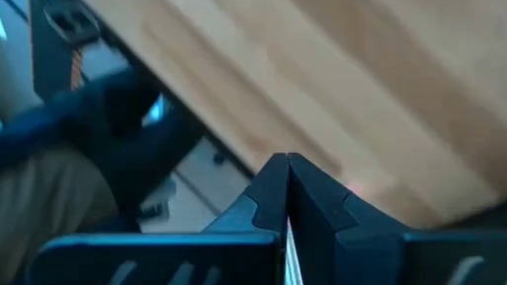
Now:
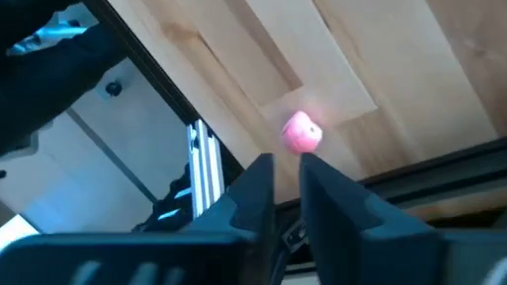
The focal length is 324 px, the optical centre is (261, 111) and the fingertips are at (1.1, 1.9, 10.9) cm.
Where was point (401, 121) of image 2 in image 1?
[421, 192]
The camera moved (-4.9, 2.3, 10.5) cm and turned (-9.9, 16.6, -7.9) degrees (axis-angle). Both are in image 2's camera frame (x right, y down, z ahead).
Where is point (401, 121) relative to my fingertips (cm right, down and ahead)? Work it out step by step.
Match in image 1: (421, 192)
Lens distortion: small
Without the rotation = (421, 192) rotated by (9.9, -16.6, 7.9) degrees = (306, 143)
Disparity in x = 306 − 401 = -95 px
Pixels from centre = 306 − 261 = 45 px
Depth = (focal length × move right − pixels from centre × move ahead) / disparity = (324 × (-4.9) − 45 × 10.5) / (-95) = (-1587.6 − 472.5) / (-95) = -2060.1 / (-95) = 21.7 cm
Right of the camera = (x − centre x) × depth / focal length = (401 − 261) × 21.7 / 324 = 9.4 cm
Down from the camera = (y − centre y) × depth / focal length = (121 − 111) × 21.7 / 324 = 0.7 cm
From the fingertips = (right, down, depth) − fingertips = (9.4, 0.7, 21.7) − (1.1, 1.9, 10.9) = (8.3, -1.2, 10.8) cm
Would the fingertips close on that exact spot? no
